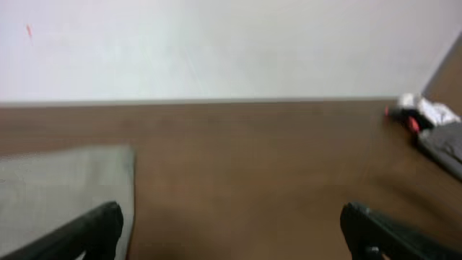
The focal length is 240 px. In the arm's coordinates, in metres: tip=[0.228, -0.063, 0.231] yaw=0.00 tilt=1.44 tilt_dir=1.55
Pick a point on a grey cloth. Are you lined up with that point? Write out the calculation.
Grey cloth: at (58, 183)
Spot straight below the gripper: below the picture
Offset right in the picture ≈ -0.230 m
Offset up in the picture ≈ 0.184 m
Picture right, in the arm's axes = (cos(yaw), sin(yaw)) = (cos(0.00), sin(0.00)) = (1.000, 0.000)
Picture up, in the arm's axes = (-sin(yaw), cos(yaw)) = (0.000, 1.000)
Move = offset right × picture right + offset up × picture up = -0.230 × (1.000, 0.000) + 0.184 × (0.000, 1.000) = (-0.230, 0.184) m
Target = tip + move = (0.228, -0.063) + (-0.230, 0.184) = (-0.002, 0.121) m
Length of the move = √((-0.230)² + 0.184²) = 0.295 m
Lined up (within 0.02 m)? 0.295 ≥ 0.02, so no
